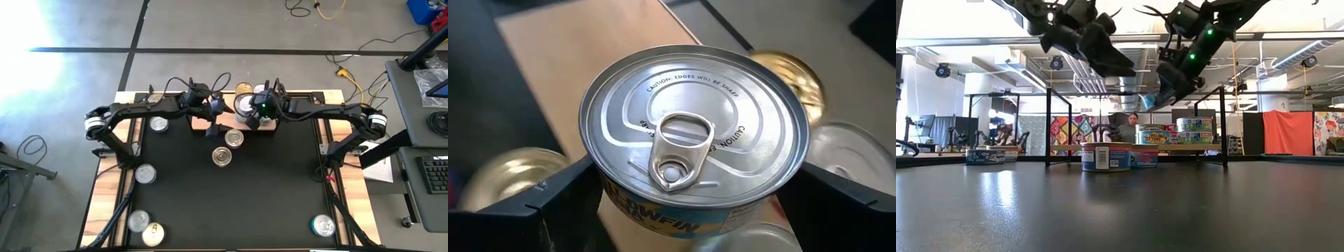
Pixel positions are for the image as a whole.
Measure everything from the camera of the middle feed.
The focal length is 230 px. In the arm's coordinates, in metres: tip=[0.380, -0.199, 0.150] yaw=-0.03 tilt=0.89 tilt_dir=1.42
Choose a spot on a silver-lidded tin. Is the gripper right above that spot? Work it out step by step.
Silver-lidded tin: pixel (694, 144)
Where the gripper would land: (693, 165)
Error right in the image: about -0.007 m
Error up in the image: about -0.004 m
Image right, in the arm's axes = (cos(yaw), sin(yaw)) = (cos(-0.03), sin(-0.03)) = (1.000, -0.030)
Image up, in the arm's axes = (-sin(yaw), cos(yaw)) = (0.030, 1.000)
Move = error right * image right + error up * image up = -0.007 * (1.000, -0.030) + (-0.004) * (0.030, 1.000) = (-0.007, -0.004) m
Target = tip + move = (0.380, -0.199) + (-0.007, -0.004) = (0.373, -0.203) m
Distance to move = sqrt((-0.007)^2 + (-0.004)^2) = 0.008 m
Lined up (within 0.02 m)? 0.008 < 0.02, so yes
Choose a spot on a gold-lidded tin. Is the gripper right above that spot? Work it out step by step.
Gold-lidded tin: pixel (794, 77)
Where the gripper would land: (693, 165)
Error right in the image: about 0.114 m
Error up in the image: about 0.109 m
Image right, in the arm's axes = (cos(yaw), sin(yaw)) = (cos(-0.03), sin(-0.03)) = (1.000, -0.030)
Image up, in the arm's axes = (-sin(yaw), cos(yaw)) = (0.030, 1.000)
Move = error right * image right + error up * image up = 0.114 * (1.000, -0.030) + 0.109 * (0.030, 1.000) = (0.117, 0.106) m
Target = tip + move = (0.380, -0.199) + (0.117, 0.106) = (0.497, -0.093) m
Distance to move = sqrt(0.117^2 + 0.106^2) = 0.158 m
Lined up (within 0.02 m)? 0.158 >= 0.02, so no
